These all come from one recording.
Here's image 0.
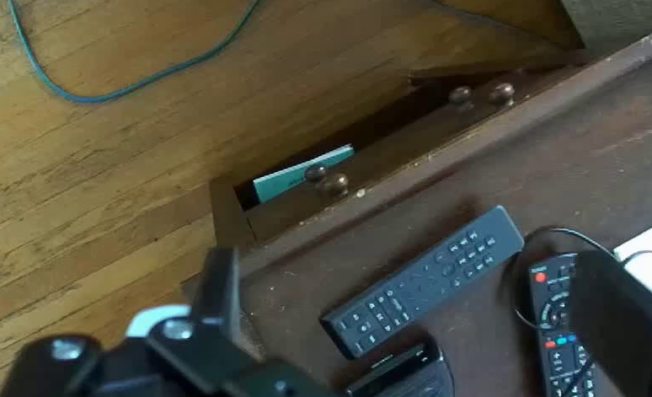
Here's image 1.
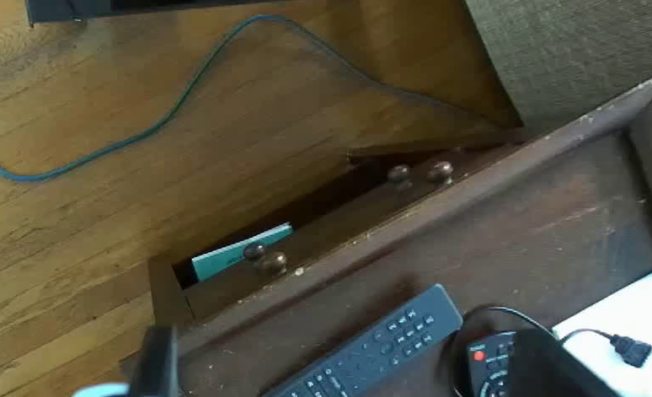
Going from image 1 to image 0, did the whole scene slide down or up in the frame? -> Up
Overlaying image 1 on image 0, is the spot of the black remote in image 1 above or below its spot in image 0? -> Below
